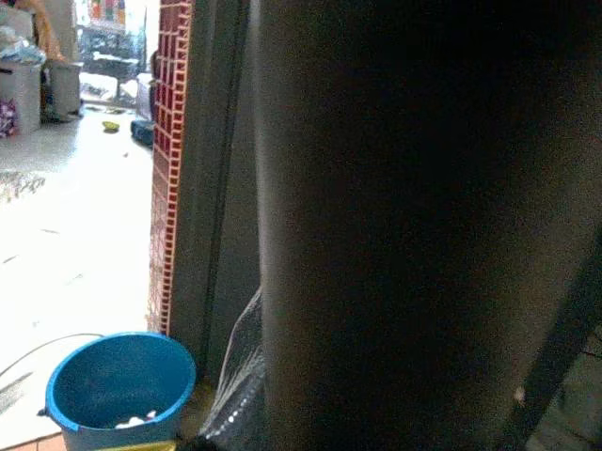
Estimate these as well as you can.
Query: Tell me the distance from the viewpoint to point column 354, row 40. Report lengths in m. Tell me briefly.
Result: The distance between the lens and point column 354, row 40 is 0.069 m.
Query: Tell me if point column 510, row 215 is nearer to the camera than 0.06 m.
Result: nope
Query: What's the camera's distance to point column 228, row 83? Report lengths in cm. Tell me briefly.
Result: Looking through the camera, point column 228, row 83 is about 74.4 cm away.
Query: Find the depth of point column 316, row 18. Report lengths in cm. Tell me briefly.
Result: Along the camera's viewing axis, point column 316, row 18 is 6.6 cm out.
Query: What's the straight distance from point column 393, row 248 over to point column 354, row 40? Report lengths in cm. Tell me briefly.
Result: Going straight from point column 393, row 248 to point column 354, row 40 covers 3.8 cm.
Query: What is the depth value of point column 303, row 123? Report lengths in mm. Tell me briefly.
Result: Point column 303, row 123 appears at a camera distance of 77 mm.
